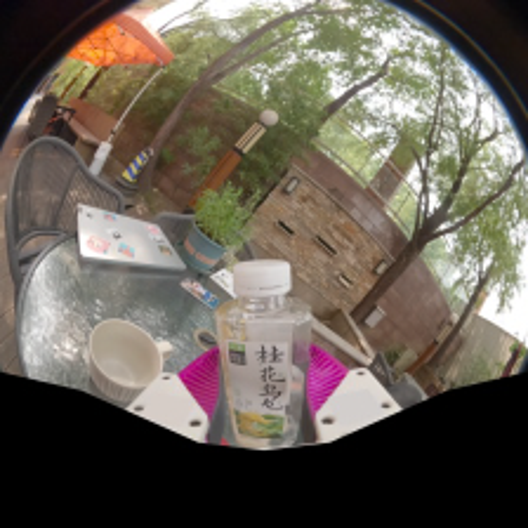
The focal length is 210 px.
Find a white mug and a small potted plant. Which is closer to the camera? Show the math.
White mug: at (126, 359), depth ≈ 19.6 cm
Small potted plant: at (218, 227), depth ≈ 57.8 cm
Compare the depths: 19.6 < 57.8
Closer: white mug
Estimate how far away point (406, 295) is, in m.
3.658
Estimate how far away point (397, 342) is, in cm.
392.6
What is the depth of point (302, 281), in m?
3.490
